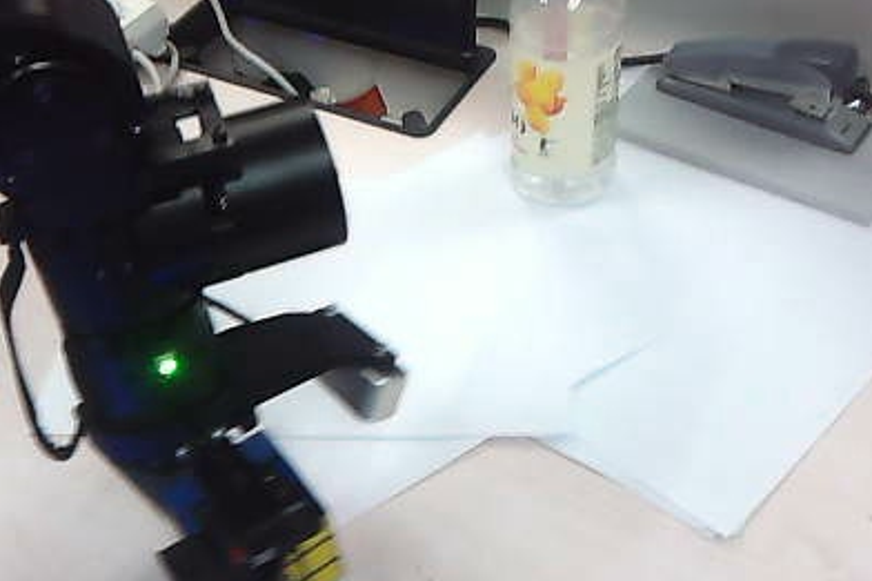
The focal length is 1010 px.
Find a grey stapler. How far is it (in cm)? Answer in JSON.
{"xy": [790, 85], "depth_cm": 65.8}
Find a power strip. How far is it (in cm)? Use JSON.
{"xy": [143, 21], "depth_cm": 78.1}
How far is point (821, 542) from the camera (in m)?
0.481
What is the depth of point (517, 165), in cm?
65.4
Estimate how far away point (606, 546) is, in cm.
49.0
